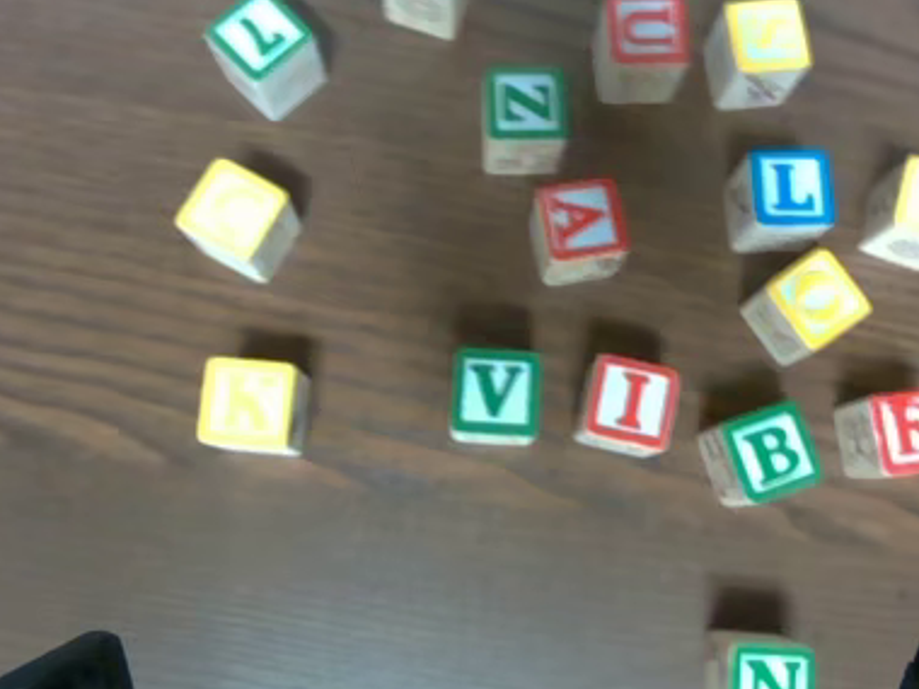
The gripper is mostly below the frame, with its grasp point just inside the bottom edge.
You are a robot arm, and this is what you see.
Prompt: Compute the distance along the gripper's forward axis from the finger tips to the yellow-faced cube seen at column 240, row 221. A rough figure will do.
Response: 21 cm.

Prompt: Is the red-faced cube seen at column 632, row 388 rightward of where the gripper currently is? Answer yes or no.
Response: Yes.

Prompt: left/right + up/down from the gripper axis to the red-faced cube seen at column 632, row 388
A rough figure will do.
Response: Right: 4 cm; down: 5 cm.

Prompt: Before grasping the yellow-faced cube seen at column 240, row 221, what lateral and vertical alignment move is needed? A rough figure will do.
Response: Left: 10 cm; up: 1 cm.

